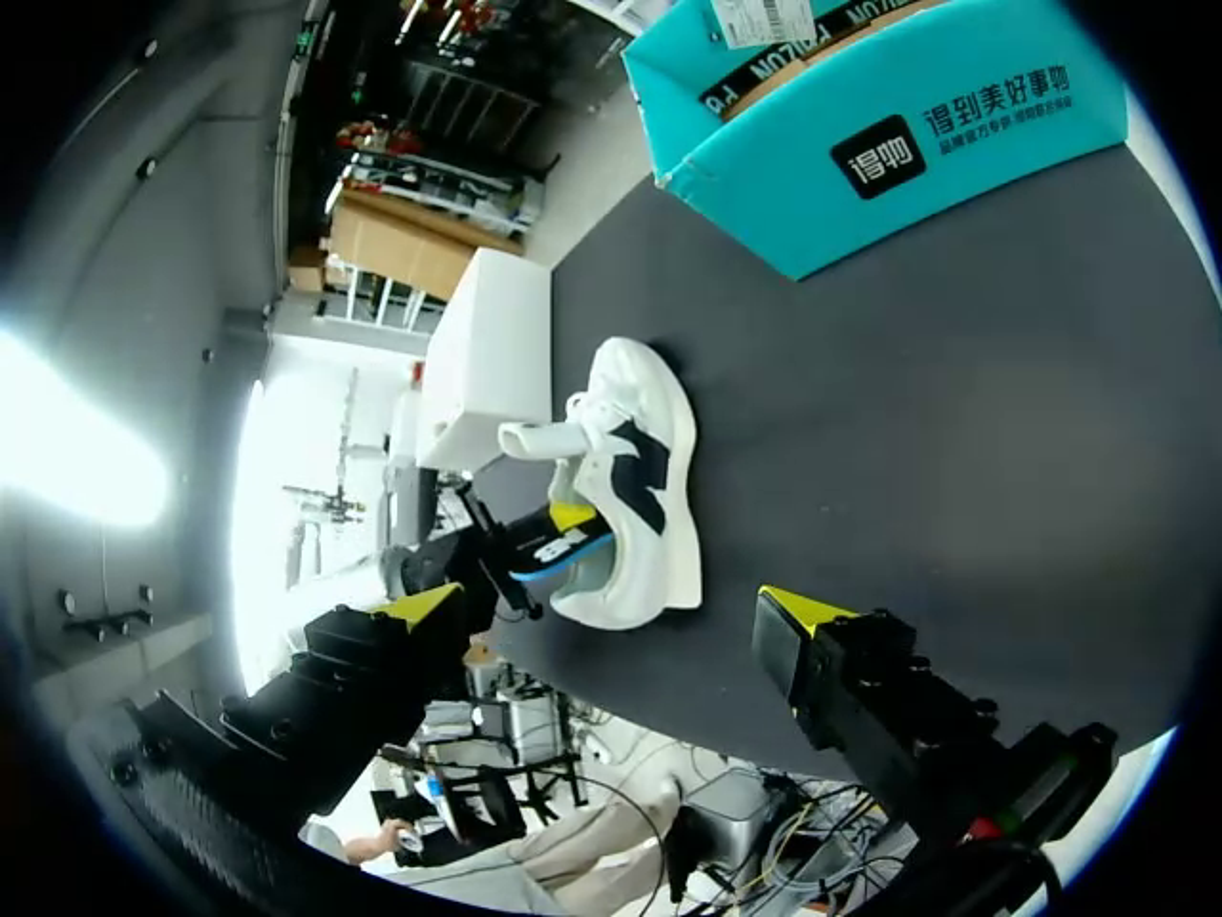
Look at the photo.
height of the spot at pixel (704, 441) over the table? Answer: 0 millimetres.
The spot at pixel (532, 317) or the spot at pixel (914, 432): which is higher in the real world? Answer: The spot at pixel (532, 317).
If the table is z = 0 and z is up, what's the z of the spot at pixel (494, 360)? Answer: 97 millimetres.
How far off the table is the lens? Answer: 284 millimetres.
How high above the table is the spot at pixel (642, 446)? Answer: 48 millimetres.
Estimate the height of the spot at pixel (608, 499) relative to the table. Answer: 88 millimetres.
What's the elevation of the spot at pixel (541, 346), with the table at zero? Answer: 16 millimetres.
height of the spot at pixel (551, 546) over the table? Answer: 109 millimetres.
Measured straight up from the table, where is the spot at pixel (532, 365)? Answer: 32 millimetres.
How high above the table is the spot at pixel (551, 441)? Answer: 134 millimetres.
